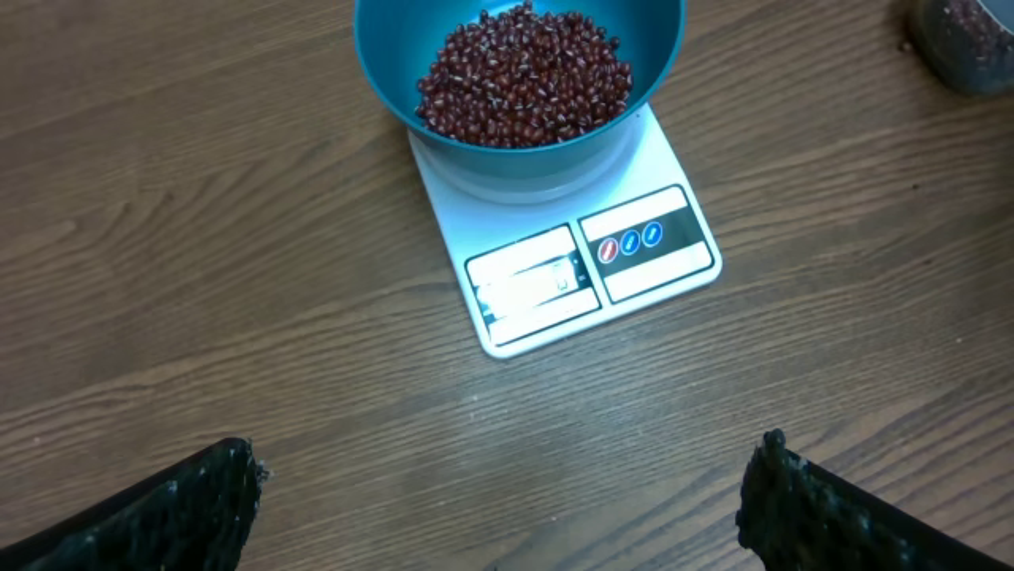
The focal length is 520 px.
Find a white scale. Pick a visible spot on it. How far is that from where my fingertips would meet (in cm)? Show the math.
Where the fingertips would meet: pixel (504, 469), depth ≈ 9.5 cm
White scale: pixel (582, 246), depth ≈ 30.9 cm
Ahead = object depth - fingertip depth = 30.9 - 9.5 = 21.4 cm
Right of the fingertips ≈ 4.5 cm
Down from the fingertips ≈ -5.8 cm
Total distance = √(ahead² + right² + down²) = √(21.4² + 4.5² + (-5.8)²) = 22.6 cm
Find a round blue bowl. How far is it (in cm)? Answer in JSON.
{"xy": [403, 26], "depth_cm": 29.5}
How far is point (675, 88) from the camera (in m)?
0.359
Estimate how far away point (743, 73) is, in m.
0.359
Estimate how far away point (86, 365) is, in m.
0.327
